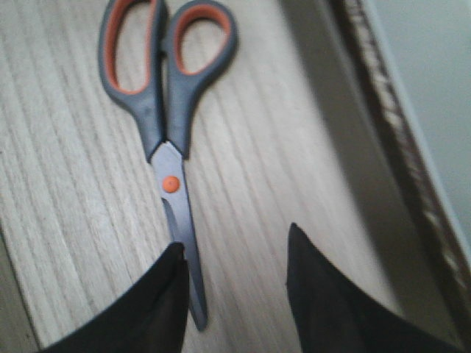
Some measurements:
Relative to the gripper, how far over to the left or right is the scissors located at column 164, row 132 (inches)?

Best guess: 1.7 in left.

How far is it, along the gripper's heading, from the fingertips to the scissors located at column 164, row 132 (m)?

I'd say 0.101 m.

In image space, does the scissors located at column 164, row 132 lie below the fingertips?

No.

